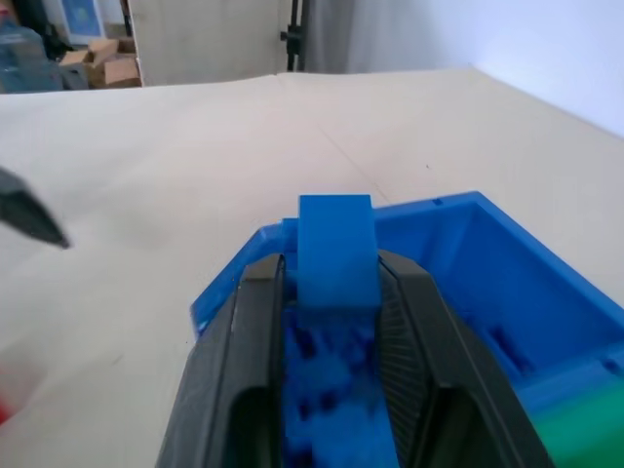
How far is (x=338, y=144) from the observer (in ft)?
1.50

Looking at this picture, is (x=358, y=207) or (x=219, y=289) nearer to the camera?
(x=358, y=207)

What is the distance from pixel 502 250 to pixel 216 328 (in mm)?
195

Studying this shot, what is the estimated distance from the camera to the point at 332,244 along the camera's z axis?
0.298ft

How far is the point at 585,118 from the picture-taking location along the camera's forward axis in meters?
0.58

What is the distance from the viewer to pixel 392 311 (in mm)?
75

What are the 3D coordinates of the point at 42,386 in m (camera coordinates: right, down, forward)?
(-0.139, 0.081, 0.200)

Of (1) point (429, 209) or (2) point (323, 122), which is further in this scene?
(2) point (323, 122)

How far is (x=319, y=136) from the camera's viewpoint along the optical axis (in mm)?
470

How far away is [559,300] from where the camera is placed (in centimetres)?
18.7

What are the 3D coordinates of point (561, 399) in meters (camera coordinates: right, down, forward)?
(0.091, 0.059, 0.136)

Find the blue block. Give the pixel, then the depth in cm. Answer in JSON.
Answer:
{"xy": [336, 252], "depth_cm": 9.0}

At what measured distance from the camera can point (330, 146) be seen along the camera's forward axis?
45.0 cm

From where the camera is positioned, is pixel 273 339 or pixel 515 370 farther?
pixel 515 370

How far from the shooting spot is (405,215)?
0.690 feet

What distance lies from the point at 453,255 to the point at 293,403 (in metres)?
0.14
